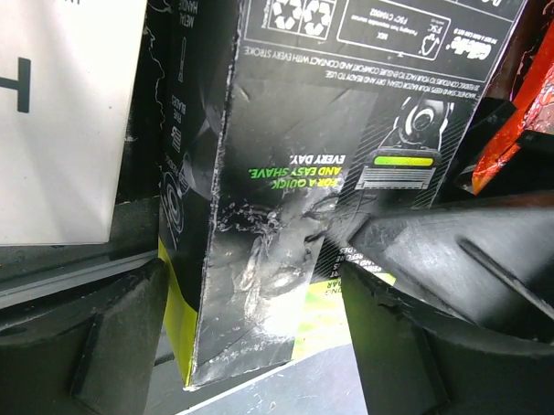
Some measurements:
One statement says the white cardboard box at pixel <42, 119> is right of the image centre; another says it is left. Which should be accepted, the second or the first? -> the second
Does the part of the white cardboard box at pixel <42, 119> lie within pixel columns width / 2 to width? -> no
